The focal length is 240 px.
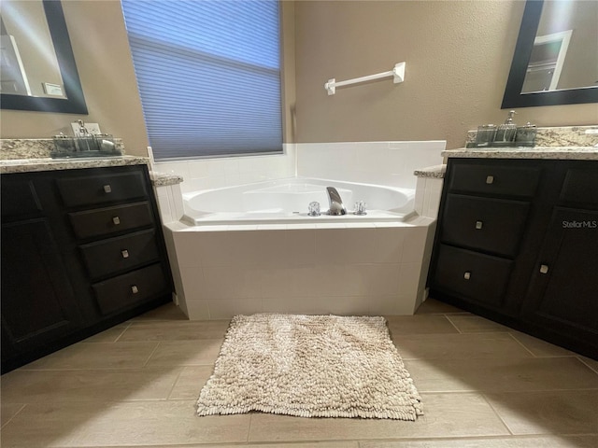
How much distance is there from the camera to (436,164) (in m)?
1.72

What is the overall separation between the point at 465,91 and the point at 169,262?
2.07 meters

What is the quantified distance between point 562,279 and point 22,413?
214 cm

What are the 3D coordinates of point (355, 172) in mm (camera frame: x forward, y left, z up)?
(2113, -490, 449)

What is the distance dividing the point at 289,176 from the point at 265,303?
149 cm

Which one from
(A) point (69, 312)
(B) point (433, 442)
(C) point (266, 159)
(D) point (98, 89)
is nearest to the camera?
(B) point (433, 442)

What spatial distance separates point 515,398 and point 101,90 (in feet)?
7.97

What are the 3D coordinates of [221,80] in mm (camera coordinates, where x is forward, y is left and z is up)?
(1989, 629, 1170)

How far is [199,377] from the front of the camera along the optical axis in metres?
1.00

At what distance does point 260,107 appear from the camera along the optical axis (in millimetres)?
2252

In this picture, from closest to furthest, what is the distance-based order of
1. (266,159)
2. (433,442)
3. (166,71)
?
(433,442) → (166,71) → (266,159)

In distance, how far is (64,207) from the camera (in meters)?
1.02

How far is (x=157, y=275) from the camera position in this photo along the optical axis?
1.35 m

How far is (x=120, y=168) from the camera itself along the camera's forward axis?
3.76ft

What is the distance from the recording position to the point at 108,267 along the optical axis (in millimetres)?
1180

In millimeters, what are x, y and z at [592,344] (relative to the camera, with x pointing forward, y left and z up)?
(1008, -1214, -500)

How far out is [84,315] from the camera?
115 centimetres

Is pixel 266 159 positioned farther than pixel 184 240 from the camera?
Yes

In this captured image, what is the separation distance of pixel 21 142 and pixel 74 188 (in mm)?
532

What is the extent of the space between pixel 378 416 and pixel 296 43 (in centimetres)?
275

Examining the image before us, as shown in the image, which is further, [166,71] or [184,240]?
[166,71]

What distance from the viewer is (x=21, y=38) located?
1.18m
